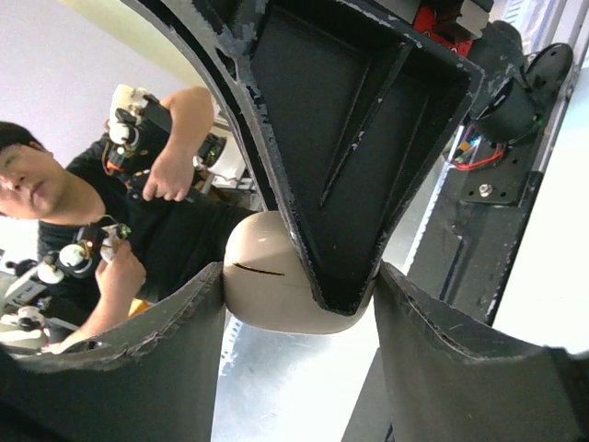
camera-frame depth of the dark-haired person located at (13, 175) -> 94.5cm
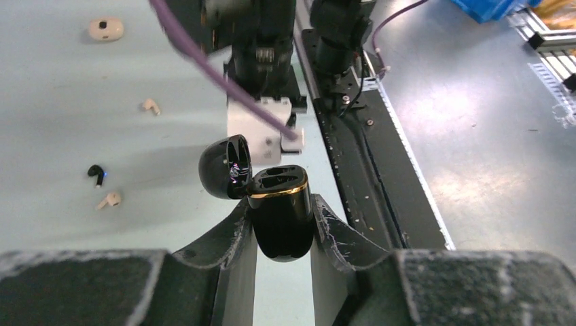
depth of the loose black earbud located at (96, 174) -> 38.5cm
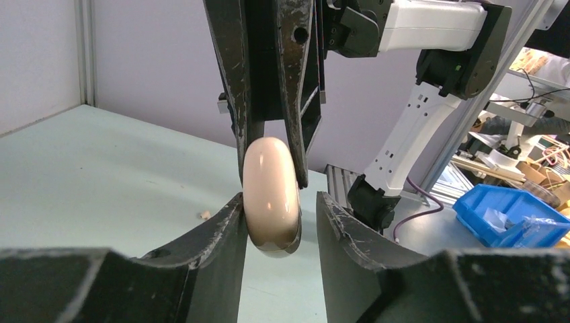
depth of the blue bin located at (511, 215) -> 84.9cm
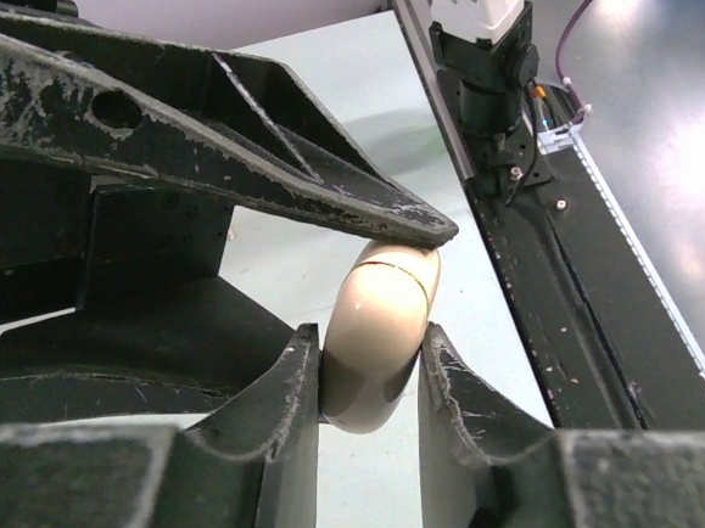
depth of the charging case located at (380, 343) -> 11.4cm
